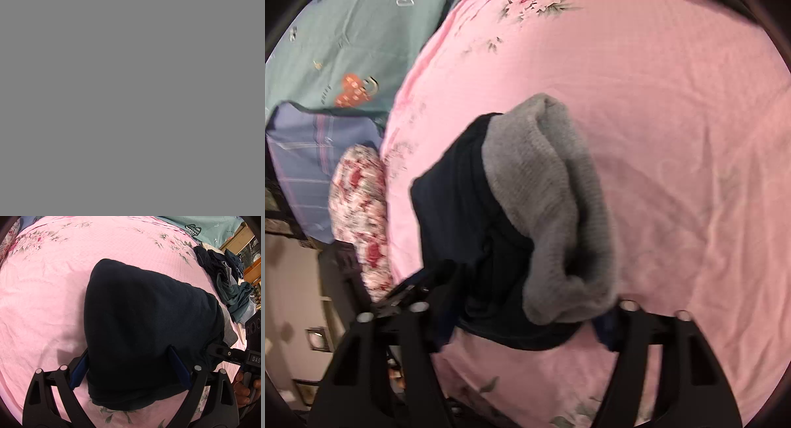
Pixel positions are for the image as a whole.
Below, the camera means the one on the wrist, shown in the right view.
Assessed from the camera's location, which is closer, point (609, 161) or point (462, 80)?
point (609, 161)

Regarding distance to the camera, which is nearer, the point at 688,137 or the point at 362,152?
the point at 688,137

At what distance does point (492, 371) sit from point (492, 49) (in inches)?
16.48

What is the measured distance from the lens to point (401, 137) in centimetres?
46.8

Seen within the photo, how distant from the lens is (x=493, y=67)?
215 millimetres

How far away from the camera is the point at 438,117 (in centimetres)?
30.8

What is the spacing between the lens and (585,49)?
0.13 metres

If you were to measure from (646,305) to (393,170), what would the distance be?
0.66m

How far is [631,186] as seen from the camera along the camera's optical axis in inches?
4.32

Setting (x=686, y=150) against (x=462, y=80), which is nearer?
(x=686, y=150)

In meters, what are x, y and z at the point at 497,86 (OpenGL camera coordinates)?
(-0.032, 0.152, -0.206)

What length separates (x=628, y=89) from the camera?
109mm

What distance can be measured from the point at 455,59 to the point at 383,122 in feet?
1.50

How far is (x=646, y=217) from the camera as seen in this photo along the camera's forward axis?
10.2cm

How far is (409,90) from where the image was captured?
40.2cm

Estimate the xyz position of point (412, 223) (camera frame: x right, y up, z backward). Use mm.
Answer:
(-235, -17, -374)

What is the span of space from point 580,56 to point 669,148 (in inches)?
4.49

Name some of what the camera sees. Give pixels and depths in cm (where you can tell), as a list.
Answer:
- red floral pillow (361, 214): 49.9 cm
- blue plaid cloth (304, 165)
- teal patterned cover (337, 49)
